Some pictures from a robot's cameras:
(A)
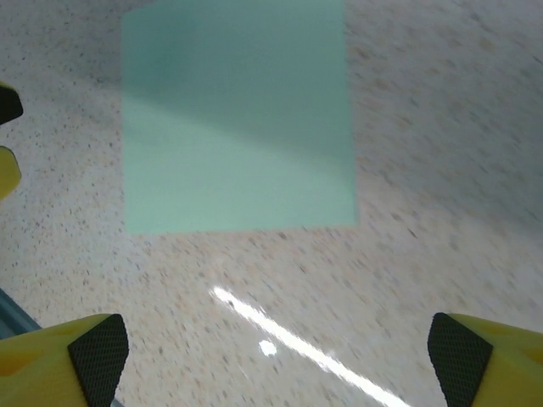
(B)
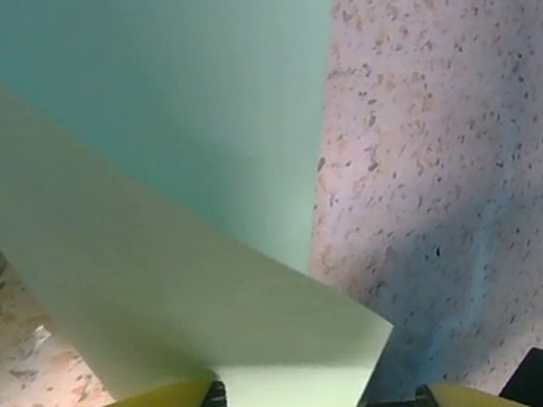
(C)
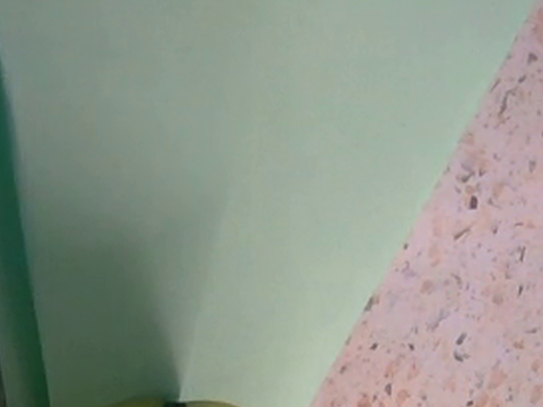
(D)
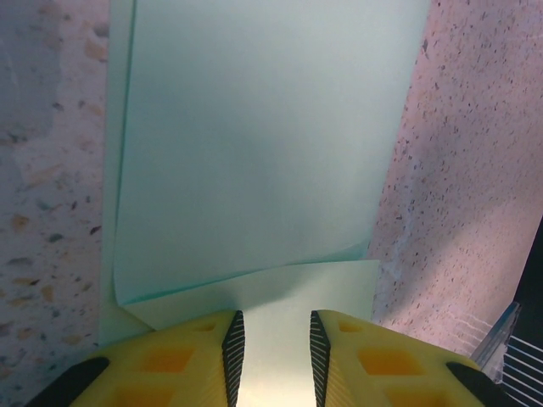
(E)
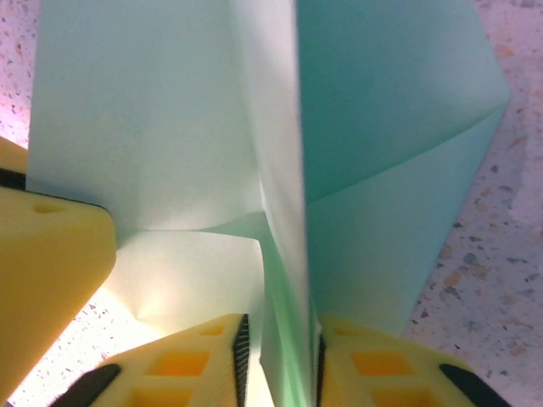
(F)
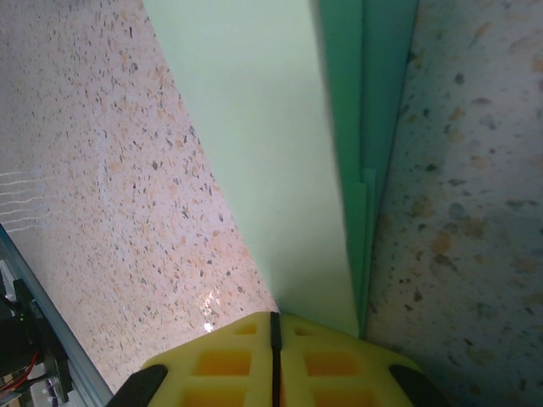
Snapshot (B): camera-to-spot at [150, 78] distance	0.099 metres.
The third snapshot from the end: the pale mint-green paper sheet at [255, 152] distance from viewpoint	0.081 metres.
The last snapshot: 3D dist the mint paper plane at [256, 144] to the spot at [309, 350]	0.044 metres.
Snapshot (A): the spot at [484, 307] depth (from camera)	0.169 metres.
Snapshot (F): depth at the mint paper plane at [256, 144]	0.067 metres.
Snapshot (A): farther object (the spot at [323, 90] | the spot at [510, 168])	The spot at [323, 90].
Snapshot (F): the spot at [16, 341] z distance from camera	0.382 metres.
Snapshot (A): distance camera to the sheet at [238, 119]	0.233 metres.
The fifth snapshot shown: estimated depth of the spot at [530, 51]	0.065 metres.
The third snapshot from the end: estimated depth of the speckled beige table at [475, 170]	0.195 metres.
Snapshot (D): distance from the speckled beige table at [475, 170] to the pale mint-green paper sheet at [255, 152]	0.169 metres.
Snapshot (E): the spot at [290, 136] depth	0.087 metres.
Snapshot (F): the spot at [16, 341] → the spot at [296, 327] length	0.447 metres.
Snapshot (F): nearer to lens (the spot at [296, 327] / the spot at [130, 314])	The spot at [296, 327].
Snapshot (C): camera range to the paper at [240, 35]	0.091 metres.
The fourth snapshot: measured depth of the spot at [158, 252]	0.071 metres.
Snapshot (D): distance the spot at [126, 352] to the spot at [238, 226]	0.037 metres.
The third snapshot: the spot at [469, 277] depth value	0.130 metres.
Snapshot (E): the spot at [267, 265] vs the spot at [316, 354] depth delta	0.021 metres.
